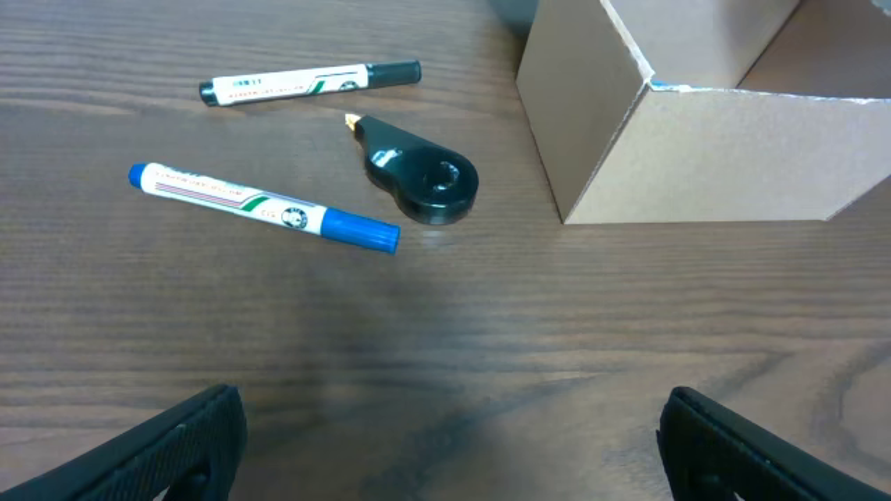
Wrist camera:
**The blue marker at x=177, y=185: which way does the box at x=706, y=105 have to move to get there, right or left?
A) right B) left**
B

**is the box at x=706, y=105 left or right of the smooth white cylindrical whiteboard marker at x=227, y=91 in this picture?
A) left B) right**
B

